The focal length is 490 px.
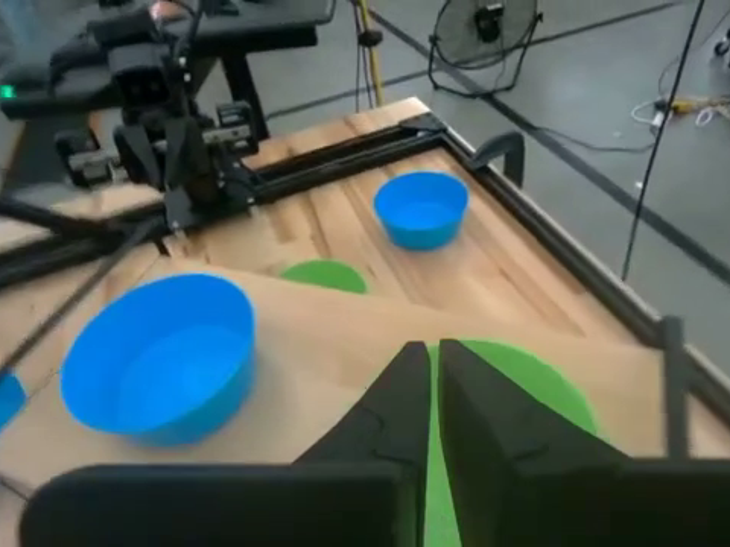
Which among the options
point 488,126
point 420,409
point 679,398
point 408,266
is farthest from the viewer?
point 488,126

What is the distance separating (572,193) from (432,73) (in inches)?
55.25

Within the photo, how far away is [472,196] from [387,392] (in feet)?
2.074

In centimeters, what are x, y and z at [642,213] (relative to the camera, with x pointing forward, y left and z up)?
(185.5, -107.7, 23.3)

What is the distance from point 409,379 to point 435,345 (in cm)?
25.6

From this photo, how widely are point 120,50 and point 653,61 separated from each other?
3081 mm

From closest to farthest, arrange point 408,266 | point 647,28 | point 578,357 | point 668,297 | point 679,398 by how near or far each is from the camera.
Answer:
point 679,398
point 578,357
point 408,266
point 668,297
point 647,28

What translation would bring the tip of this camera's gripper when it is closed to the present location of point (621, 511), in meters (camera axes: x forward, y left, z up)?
(-0.072, -0.004, 0.001)

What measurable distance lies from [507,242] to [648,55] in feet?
9.514

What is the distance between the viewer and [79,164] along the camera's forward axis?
483 millimetres

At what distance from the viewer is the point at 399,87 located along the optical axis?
2.927 meters

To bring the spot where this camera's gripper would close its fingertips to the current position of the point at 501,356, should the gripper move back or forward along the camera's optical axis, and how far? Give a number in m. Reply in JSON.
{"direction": "forward", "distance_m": 0.160}

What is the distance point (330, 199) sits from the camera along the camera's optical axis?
2.358 feet

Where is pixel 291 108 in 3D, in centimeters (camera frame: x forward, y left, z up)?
(287.6, 42.2, 95.4)

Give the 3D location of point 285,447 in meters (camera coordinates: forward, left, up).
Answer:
(0.299, 0.048, -0.105)

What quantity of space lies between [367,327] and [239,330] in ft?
0.297

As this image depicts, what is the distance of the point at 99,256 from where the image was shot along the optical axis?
69.3 cm

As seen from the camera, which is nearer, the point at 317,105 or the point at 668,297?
the point at 668,297

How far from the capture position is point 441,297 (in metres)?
0.558

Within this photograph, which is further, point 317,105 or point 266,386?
point 317,105

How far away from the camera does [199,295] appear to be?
1.164ft

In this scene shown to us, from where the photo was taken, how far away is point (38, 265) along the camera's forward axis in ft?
2.227

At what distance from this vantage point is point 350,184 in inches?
29.14

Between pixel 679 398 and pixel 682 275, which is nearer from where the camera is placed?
pixel 679 398

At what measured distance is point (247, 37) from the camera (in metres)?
0.908

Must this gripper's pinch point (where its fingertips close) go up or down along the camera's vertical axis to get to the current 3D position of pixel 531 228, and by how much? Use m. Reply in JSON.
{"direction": "up", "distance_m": 0.075}

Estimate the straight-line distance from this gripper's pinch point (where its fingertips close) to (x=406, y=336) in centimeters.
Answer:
24.2
